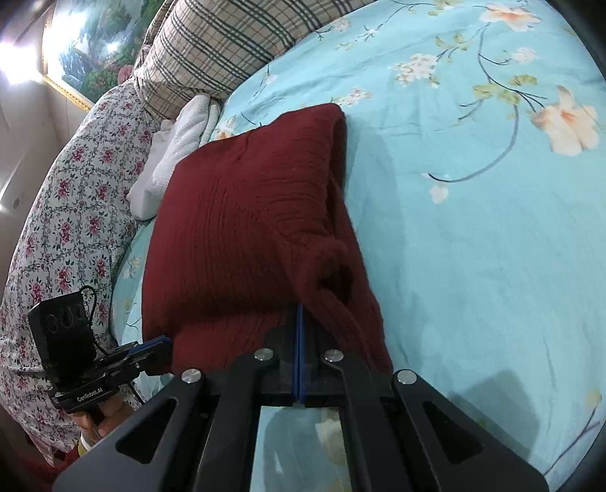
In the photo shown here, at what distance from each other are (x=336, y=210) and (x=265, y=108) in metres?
0.33

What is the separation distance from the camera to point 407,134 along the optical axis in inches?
6.06

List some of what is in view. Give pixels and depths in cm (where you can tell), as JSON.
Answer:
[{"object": "sweater", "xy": [242, 227], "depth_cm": 13.1}, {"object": "floral quilt", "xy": [63, 212]}]

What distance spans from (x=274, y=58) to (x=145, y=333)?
595 millimetres

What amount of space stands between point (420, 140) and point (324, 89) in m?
0.20

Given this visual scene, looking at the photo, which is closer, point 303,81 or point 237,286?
point 237,286

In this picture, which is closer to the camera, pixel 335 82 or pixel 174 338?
pixel 174 338

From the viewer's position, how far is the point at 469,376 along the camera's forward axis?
6.5cm

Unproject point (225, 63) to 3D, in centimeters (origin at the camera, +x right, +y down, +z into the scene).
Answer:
(-18.8, -46.9, 42.3)

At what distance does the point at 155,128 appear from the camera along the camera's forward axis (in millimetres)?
641

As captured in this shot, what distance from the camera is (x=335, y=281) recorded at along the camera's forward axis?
0.351 ft

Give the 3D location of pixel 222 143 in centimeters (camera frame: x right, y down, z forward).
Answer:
(-9.2, -12.7, 24.7)

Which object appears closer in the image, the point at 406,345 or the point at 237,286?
the point at 406,345

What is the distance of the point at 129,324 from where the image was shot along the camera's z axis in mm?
359

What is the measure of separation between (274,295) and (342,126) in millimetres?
157

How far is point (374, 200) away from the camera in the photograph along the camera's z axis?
147mm

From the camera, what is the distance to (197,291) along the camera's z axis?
0.462 feet

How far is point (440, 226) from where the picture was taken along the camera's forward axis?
109 mm
